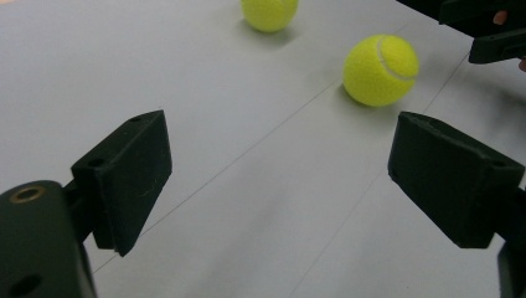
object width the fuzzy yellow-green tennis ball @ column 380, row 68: 6.2 cm.
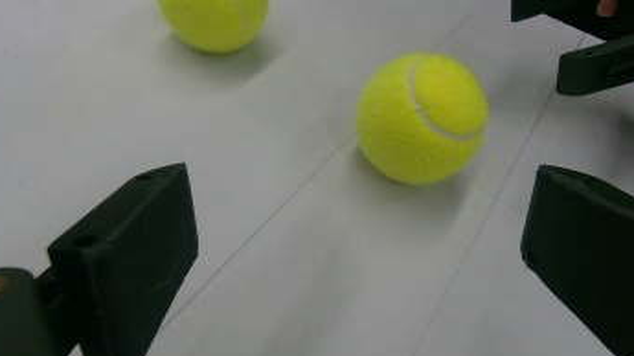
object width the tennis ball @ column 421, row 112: 6.2 cm.
